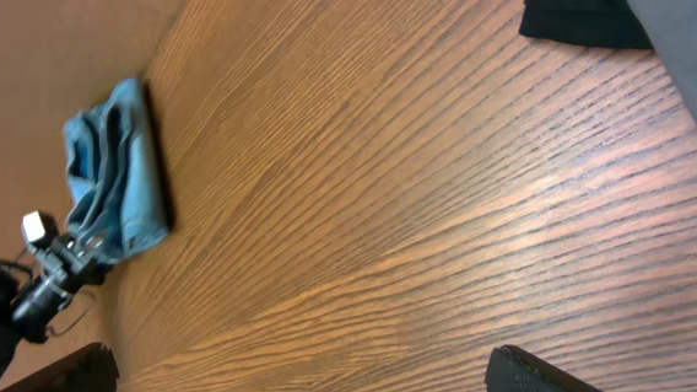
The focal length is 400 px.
Input: If the photo were rotated a quarter turn clockwise, would the black garment located at (578, 22) end up nearer the top or bottom?
Output: bottom
Input: Viewed in portrait after an anticlockwise quarter-turn, does the sky-blue garment located at (117, 216) lie toward the bottom or top?
Output: bottom
